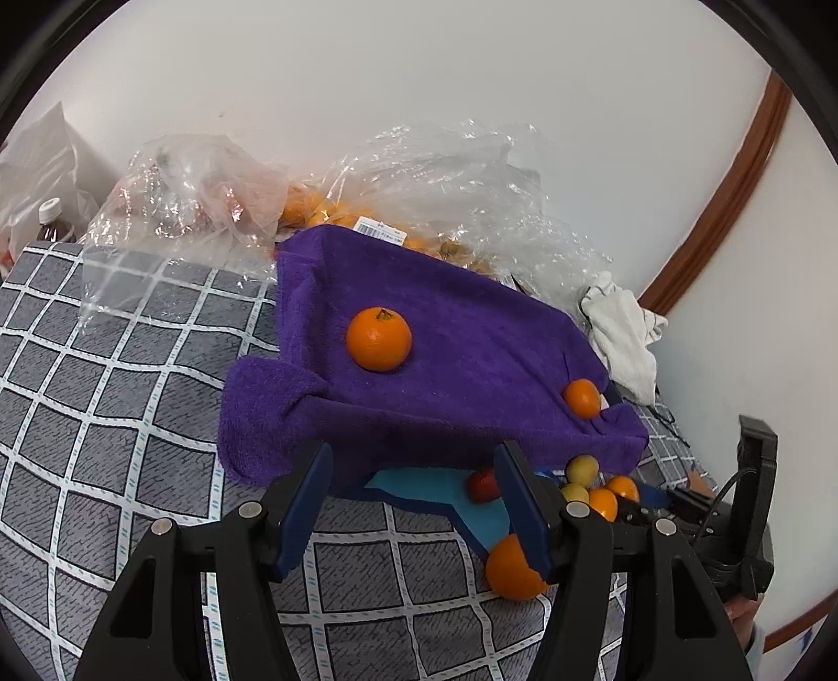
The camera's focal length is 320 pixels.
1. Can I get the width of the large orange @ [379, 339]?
1.6 in
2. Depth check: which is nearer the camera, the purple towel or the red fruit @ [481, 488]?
the red fruit
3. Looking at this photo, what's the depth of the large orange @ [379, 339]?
7.7 in
